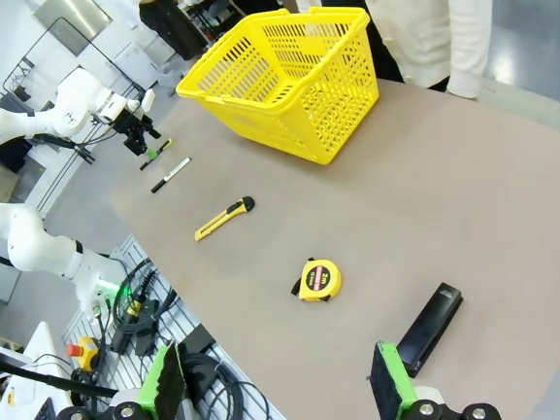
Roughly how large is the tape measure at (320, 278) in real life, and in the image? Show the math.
Physical size ≈ 6.4 cm
Endpoints: (309, 301), (330, 261)
Size in the image = √((330 - 309)² + (301 - 261)²) = 45 px
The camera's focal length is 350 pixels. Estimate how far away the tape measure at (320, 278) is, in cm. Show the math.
Depth = focal length · physical size / size in the image = 350 · 6.4 / 45 = 49.8 cm
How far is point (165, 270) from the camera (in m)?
0.724
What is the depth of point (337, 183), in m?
0.592
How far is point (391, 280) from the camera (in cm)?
46.6
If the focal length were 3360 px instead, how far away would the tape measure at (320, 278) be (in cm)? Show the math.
Depth = focal length · physical size / size in the image = 3360 · 6.4 / 45 = 477.9 cm
